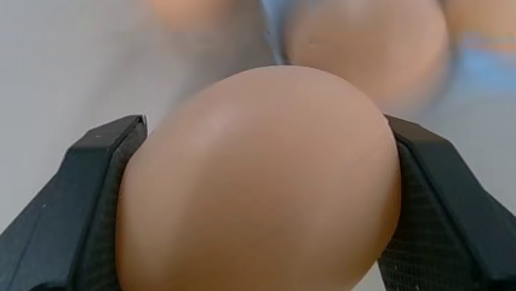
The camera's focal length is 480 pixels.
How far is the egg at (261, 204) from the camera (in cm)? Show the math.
Actual span ~ 4.4 cm
Endpoints: (119, 204), (399, 204)
Span in pixels = 399 - 119 = 280 px
Distance from the camera = focal length * actual span / span in pixels = 480 * 4.4 / 280 = 7.5 cm
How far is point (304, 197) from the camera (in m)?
0.069
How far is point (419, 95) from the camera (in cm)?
12.2
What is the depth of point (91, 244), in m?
0.062
